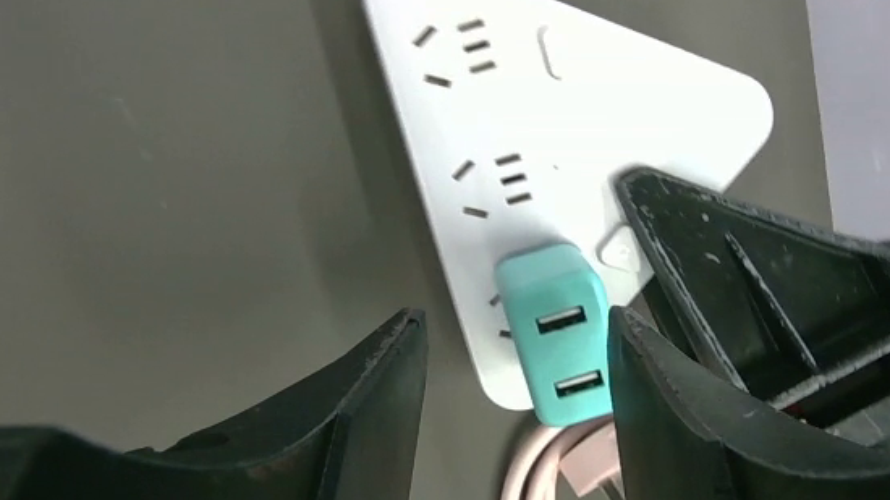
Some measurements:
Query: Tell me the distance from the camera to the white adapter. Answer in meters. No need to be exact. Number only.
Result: 0.19
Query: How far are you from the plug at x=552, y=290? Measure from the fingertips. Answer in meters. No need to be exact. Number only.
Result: 0.03
